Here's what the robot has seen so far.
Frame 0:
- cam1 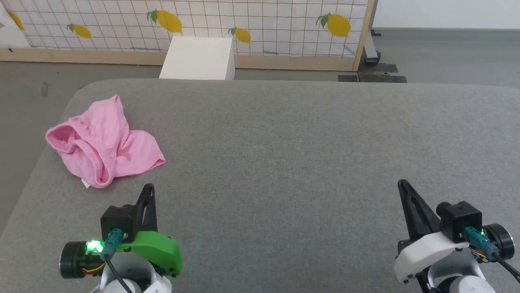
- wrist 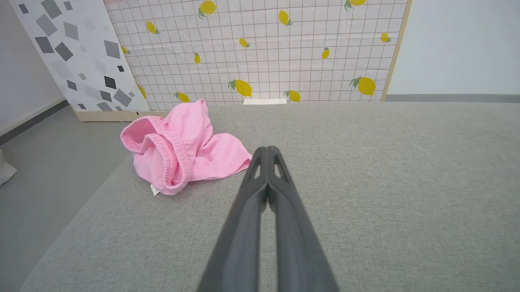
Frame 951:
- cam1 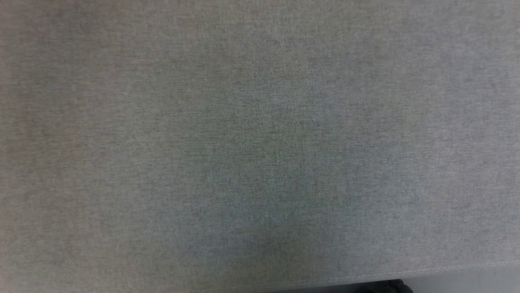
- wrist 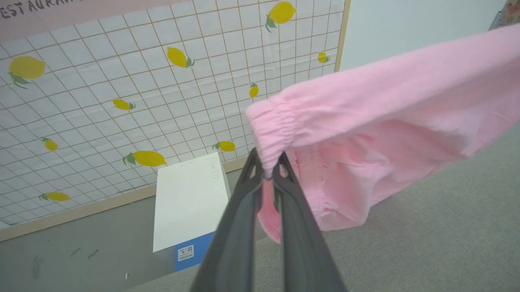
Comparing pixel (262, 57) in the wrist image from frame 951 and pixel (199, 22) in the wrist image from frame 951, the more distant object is pixel (262, 57) in the wrist image from frame 951.
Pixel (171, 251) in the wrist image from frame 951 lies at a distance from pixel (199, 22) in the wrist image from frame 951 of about 589 mm.
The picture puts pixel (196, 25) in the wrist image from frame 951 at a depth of 459 mm.
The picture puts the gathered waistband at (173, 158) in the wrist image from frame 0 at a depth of 280 mm.
